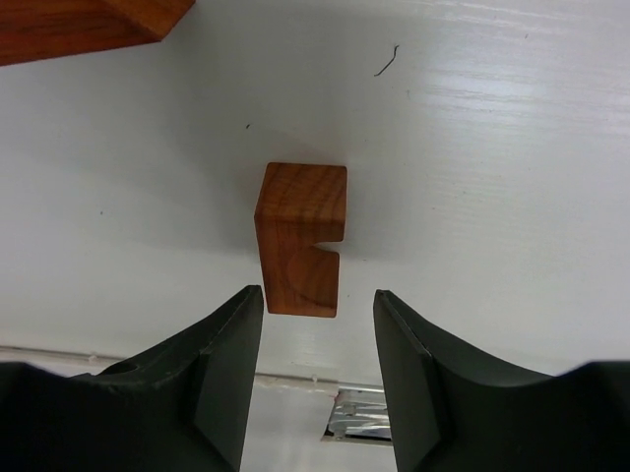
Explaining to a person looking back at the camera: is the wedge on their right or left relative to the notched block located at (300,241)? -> right
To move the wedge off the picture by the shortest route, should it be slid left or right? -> left
